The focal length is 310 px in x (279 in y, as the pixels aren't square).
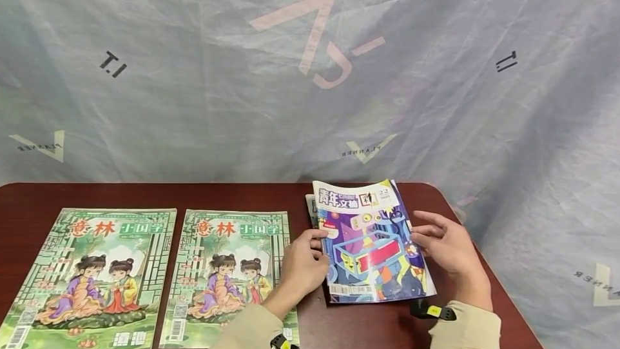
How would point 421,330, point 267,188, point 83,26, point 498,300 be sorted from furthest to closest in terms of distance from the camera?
1. point 267,188
2. point 498,300
3. point 421,330
4. point 83,26

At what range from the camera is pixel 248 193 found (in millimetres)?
676

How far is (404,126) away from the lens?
0.653 metres

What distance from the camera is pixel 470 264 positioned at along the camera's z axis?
1.534 feet

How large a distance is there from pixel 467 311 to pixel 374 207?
10.21 inches

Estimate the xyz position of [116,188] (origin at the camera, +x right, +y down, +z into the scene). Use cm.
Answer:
(-41.9, 3.3, 61.4)

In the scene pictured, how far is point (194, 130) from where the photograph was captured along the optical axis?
0.516 meters

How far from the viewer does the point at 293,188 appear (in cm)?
71.2

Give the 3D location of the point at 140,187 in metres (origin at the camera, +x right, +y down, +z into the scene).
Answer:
(-0.373, 0.031, 0.634)

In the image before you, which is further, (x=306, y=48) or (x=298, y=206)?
(x=298, y=206)

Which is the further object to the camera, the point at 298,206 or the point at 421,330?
the point at 298,206

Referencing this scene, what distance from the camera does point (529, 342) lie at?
521 mm

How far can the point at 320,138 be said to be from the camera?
609 mm

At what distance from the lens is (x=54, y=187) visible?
1.894 feet

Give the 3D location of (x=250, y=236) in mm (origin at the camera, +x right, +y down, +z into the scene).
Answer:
(-117, 135, 579)

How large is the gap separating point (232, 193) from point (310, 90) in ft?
1.017

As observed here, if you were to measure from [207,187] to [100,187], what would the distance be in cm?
22.9

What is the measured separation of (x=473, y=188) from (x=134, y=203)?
29.77 inches

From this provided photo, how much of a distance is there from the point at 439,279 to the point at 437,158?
30.9 cm

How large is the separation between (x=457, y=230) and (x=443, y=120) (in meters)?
0.264

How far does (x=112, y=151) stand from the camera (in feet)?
1.769

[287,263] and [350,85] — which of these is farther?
[350,85]

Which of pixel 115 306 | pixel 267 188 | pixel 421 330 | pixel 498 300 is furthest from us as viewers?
pixel 267 188
